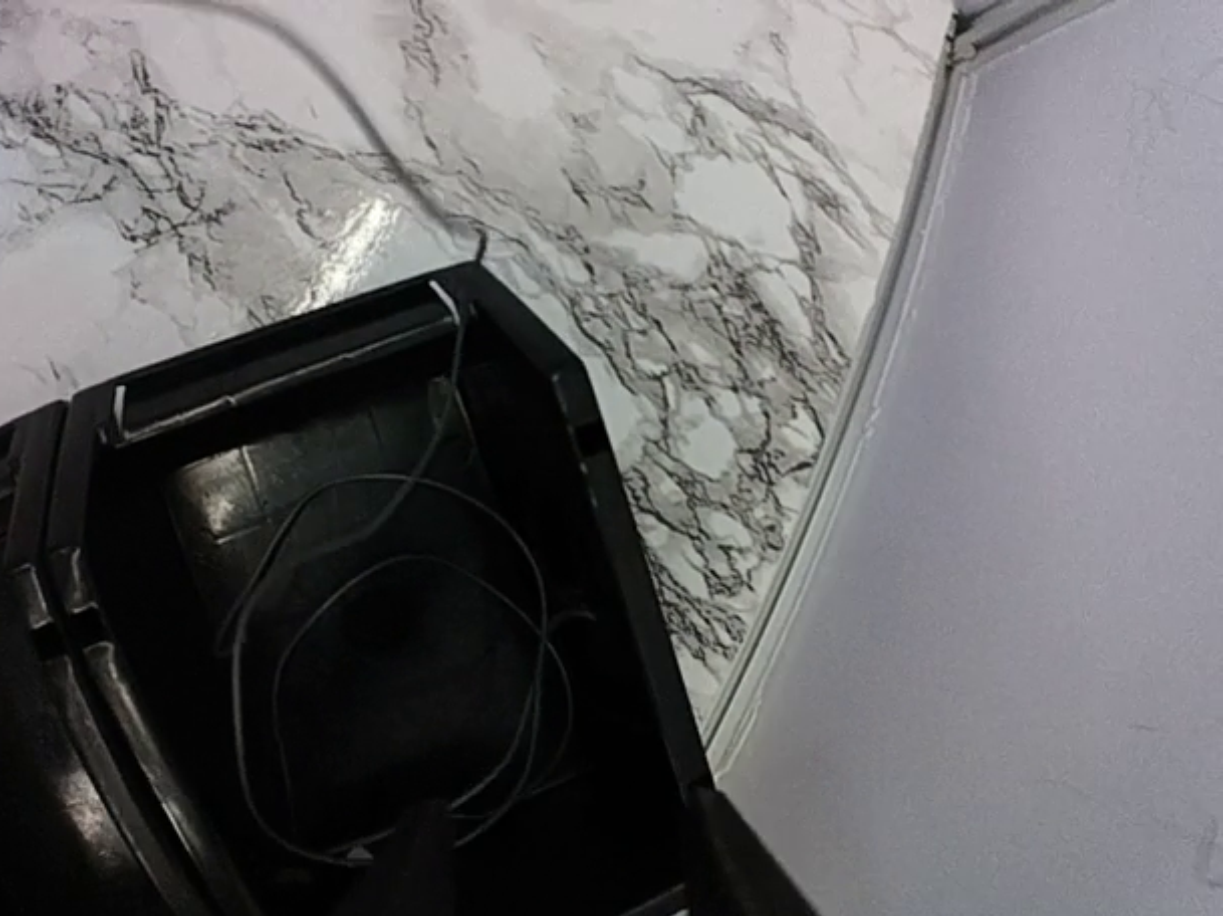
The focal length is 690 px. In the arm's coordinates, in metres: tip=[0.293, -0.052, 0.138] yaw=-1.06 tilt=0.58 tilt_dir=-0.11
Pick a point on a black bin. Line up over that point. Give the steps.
Black bin: at (135, 517)
Where the gripper would land: (427, 646)
Error right in the image: about -0.084 m
Error up in the image: about 0.042 m
Image right, in the arm's axes = (cos(yaw), sin(yaw)) = (cos(-1.06), sin(-1.06)) = (0.489, -0.872)
Image up, in the arm's axes = (-sin(yaw), cos(yaw)) = (0.872, 0.489)
Move = error right * image right + error up * image up = -0.084 * (0.489, -0.872) + 0.042 * (0.872, 0.489) = (-0.004, 0.094) m
Goal = tip + move = (0.293, -0.052) + (-0.004, 0.094) = (0.289, 0.042) m
Length of the move = sqrt((-0.004)^2 + 0.094^2) = 0.094 m
Lined up before the move (within 0.02 m)? 0.094 >= 0.02, so no
